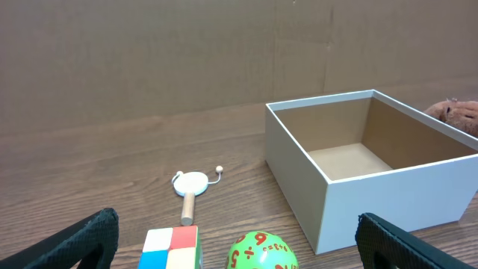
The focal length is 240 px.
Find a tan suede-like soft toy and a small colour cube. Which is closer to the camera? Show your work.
Tan suede-like soft toy: at (457, 113), depth ≈ 32.9 cm
Small colour cube: at (172, 249), depth ≈ 22.3 cm
Comparison: 22.3 < 32.9
Closer to the camera: small colour cube
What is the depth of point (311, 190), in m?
0.248
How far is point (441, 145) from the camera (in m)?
0.292
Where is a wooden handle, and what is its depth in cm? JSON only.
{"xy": [188, 205], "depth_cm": 31.5}
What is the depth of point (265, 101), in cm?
63.7
